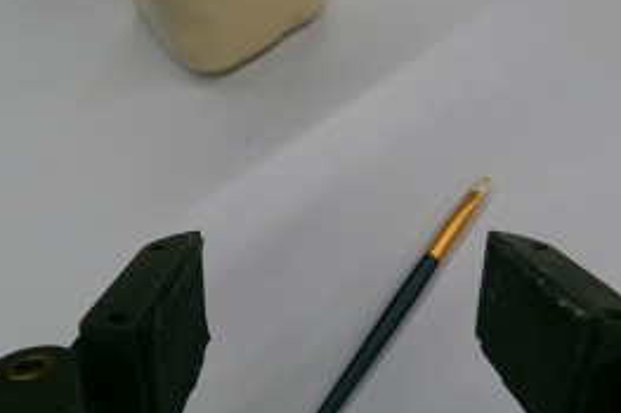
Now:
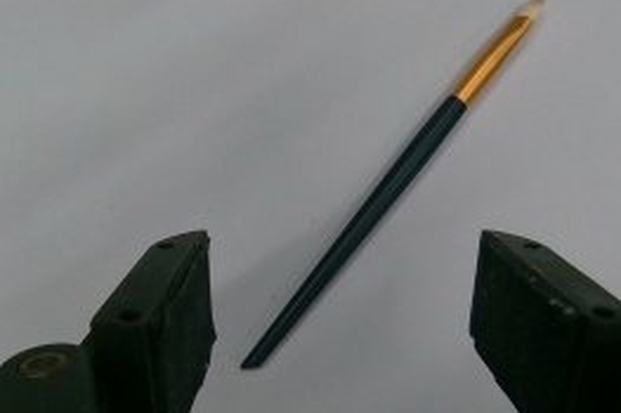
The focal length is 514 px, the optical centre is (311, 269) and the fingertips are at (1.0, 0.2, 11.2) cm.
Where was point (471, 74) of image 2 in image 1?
[439, 236]
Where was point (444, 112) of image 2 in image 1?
[421, 266]
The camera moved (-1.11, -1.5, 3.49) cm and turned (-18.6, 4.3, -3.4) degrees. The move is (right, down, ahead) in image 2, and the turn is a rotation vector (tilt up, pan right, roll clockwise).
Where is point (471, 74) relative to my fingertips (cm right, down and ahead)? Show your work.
In image 1: (439, 236)
Lens distortion: small
Without the rotation = (439, 236) rotated by (18.6, -4.3, 3.4) degrees = (413, 68)
Disparity in x = 413 - 471 = -58 px
Pixels from centre = 413 - 311 = 102 px
Depth = (focal length * move right - pixels from centre * move ahead) / disparity = (514 * (-1.11) - 102 * 3.49) / (-58) = (-570.54 - 355.98) / (-58) = -926.52 / (-58) = 16.0 cm
Right of the camera = (x - centre x) * depth / focal length = (471 - 311) * 16.0 / 514 = 5.0 cm
Down from the camera = (y - centre y) * depth / focal length = (74 - 269) * 16.0 / 514 = -6.1 cm
From the fingertips = (right, down, depth) - fingertips = (5.0, -6.1, 16.0) - (1.0, 0.2, 11.2) = (4.0, -6.3, 4.8) cm
Between the fingers? no
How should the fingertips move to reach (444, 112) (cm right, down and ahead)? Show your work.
In image 1: (421, 266)
Lens distortion: small
Without the rotation = (421, 266) rotated by (18.6, -4.3, 3.4) degrees = (391, 100)
Disparity in x = 391 - 444 = -53 px
Pixels from centre = 391 - 311 = 80 px
Depth = (focal length * move right - pixels from centre * move ahead) / disparity = (514 * (-1.11) - 80 * 3.49) / (-53) = (-570.54 - 279.2) / (-53) = -849.74 / (-53) = 16.0 cm
Right of the camera = (x - centre x) * depth / focal length = (444 - 311) * 16.0 / 514 = 4.1 cm
Down from the camera = (y - centre y) * depth / focal length = (112 - 269) * 16.0 / 514 = -4.9 cm
From the fingertips = (right, down, depth) - fingertips = (4.1, -4.9, 16.0) - (1.0, 0.2, 11.2) = (3.1, -5.1, 4.8) cm
Between the fingers? no
